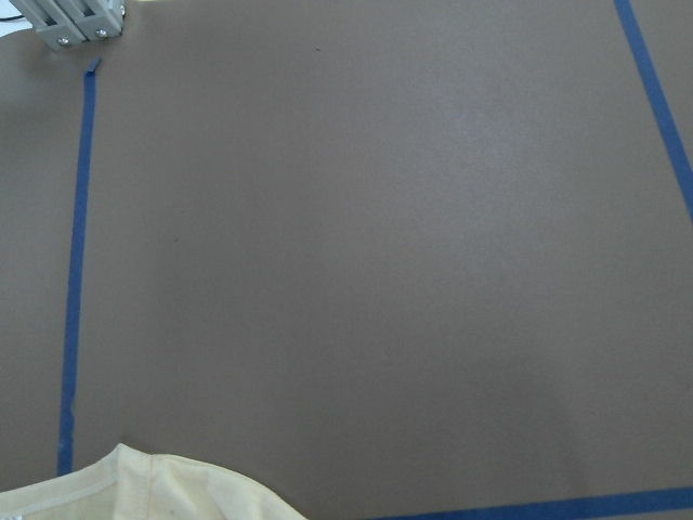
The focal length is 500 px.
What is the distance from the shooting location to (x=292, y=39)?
38.2 centimetres

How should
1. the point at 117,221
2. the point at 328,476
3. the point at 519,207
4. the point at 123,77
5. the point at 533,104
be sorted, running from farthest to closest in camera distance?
the point at 123,77
the point at 117,221
the point at 533,104
the point at 519,207
the point at 328,476

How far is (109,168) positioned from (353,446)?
26.5 centimetres

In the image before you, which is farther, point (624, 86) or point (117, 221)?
point (117, 221)

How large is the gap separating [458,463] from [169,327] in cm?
19.5

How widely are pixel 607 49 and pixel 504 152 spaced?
10.4cm

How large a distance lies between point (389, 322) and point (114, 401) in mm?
180

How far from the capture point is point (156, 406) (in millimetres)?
309

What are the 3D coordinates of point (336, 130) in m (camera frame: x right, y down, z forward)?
(-0.008, -0.090, 0.351)

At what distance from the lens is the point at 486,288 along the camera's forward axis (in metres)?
0.30

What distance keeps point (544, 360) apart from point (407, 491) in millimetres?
104

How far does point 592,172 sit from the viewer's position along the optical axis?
31.1 centimetres

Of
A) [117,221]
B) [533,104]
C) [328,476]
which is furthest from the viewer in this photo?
[117,221]

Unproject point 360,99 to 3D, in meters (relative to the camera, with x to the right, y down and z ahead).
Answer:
(0.009, -0.113, 0.356)

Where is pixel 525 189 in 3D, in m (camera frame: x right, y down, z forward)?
(0.112, -0.044, 0.315)

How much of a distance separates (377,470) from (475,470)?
53mm

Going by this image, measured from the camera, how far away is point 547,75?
33.8 centimetres

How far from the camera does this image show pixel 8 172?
386mm

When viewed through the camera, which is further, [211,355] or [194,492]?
[211,355]

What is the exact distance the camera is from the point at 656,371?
0.27 m

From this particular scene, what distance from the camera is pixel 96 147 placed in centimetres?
38.0

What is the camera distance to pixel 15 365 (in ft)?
1.09

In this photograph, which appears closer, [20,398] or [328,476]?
[328,476]
